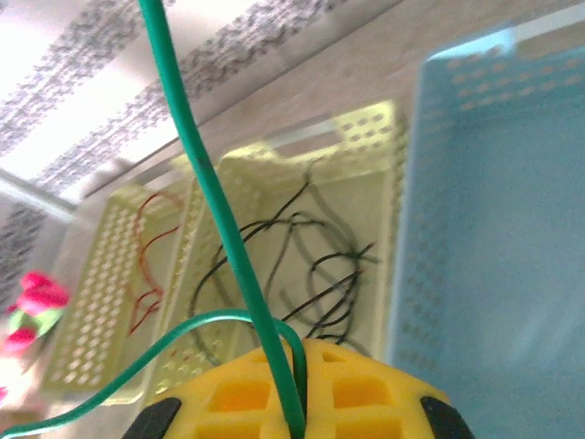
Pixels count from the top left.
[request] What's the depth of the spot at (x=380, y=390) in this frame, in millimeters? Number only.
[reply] 69
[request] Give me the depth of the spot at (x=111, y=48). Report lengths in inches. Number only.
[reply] 22.0
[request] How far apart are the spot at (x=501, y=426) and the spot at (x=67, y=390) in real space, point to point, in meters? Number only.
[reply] 0.457
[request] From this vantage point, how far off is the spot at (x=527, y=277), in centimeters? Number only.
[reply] 24.8
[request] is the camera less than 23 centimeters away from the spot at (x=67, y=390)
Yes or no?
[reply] no
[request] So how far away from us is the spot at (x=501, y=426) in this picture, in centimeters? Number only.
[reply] 22.0
